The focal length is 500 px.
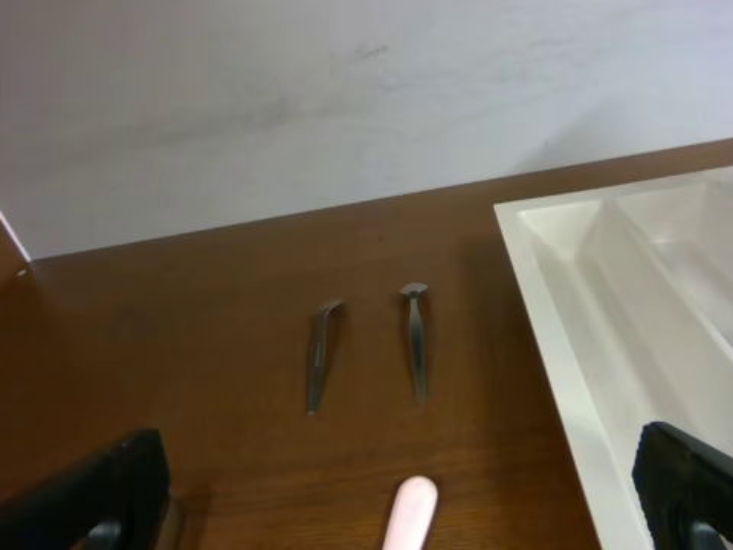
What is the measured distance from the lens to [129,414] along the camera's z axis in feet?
1.25

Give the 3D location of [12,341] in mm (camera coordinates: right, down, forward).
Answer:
(-351, 66, 518)

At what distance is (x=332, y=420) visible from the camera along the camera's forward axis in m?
0.33

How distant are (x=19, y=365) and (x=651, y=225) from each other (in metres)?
0.58

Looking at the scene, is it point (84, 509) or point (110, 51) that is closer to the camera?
point (84, 509)

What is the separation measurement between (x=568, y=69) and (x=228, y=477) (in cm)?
51.7

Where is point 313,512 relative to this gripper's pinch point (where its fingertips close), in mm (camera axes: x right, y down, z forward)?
(-35, 96, 178)

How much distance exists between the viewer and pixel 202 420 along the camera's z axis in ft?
1.17

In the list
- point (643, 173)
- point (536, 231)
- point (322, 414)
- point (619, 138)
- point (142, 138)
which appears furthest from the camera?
point (142, 138)

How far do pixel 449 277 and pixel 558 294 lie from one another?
0.10 m

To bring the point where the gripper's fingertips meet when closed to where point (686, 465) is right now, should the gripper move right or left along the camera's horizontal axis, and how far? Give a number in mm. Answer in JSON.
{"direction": "right", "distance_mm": 44}

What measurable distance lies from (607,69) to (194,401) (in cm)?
52.9

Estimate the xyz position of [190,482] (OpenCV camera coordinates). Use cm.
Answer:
(-10.8, 12.8, 31.3)

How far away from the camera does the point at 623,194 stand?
398 mm

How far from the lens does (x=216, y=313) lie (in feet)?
1.55

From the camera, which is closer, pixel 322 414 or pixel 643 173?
pixel 322 414

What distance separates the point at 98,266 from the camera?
0.63 m

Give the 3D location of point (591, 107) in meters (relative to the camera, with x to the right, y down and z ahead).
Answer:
(0.259, -0.192, 0.549)

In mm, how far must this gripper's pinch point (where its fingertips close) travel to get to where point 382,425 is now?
227

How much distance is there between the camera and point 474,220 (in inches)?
20.34

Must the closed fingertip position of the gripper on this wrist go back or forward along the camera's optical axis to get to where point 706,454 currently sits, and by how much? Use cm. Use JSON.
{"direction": "back", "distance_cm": 2.2}

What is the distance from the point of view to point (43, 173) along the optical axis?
641mm

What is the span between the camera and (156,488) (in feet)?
0.31

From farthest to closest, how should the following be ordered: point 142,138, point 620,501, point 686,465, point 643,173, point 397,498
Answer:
point 142,138, point 643,173, point 397,498, point 620,501, point 686,465

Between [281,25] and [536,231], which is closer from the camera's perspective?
[536,231]

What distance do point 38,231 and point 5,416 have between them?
0.34m

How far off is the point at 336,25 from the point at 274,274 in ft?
0.89
